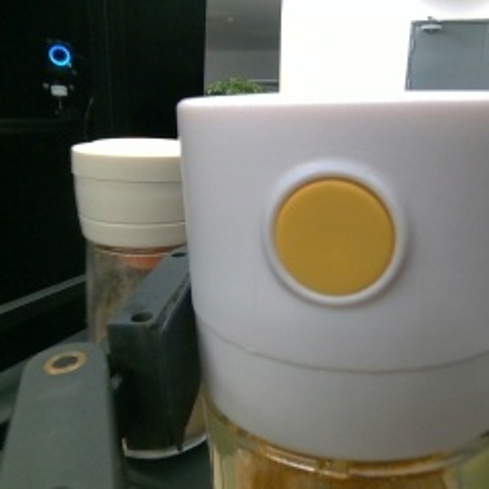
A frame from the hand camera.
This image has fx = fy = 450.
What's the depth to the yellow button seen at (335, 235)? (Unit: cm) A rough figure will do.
About 6 centimeters
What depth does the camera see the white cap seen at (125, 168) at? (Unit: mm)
About 196 millimeters
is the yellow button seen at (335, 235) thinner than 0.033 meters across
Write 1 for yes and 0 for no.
1
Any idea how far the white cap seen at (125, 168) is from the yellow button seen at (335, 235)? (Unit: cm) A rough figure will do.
About 16 centimeters
